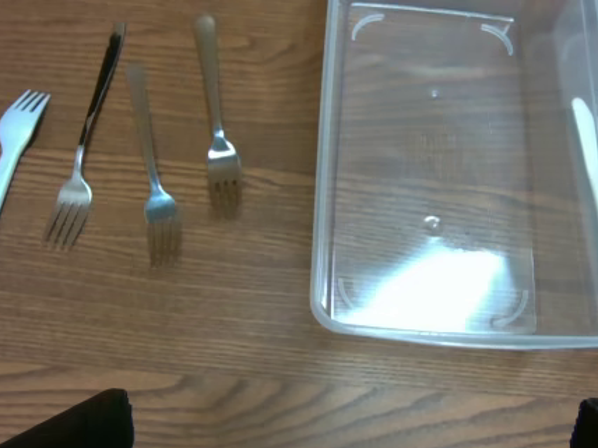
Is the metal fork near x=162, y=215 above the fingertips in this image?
Yes.
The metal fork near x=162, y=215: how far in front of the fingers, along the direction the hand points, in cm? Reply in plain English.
The metal fork near x=162, y=215 lies ahead of the gripper tips, along the gripper axis, by 24.6cm.
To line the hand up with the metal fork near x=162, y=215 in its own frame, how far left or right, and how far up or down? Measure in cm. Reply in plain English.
To line the gripper up with the metal fork near x=162, y=215 in its own frame, it should move 14.4cm left and 5.2cm down.
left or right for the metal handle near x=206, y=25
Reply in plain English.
The metal handle near x=206, y=25 is positioned to the gripper's left.
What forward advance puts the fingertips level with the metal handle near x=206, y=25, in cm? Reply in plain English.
Along the tool axis, the metal handle near x=206, y=25 sits beyond the tool tip by 36.4cm.
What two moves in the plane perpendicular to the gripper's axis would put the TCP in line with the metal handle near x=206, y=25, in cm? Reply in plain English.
In the gripper frame, pointing the fingers straight at the metal handle near x=206, y=25 calls for a shift of 12.9cm left and 7.7cm up.
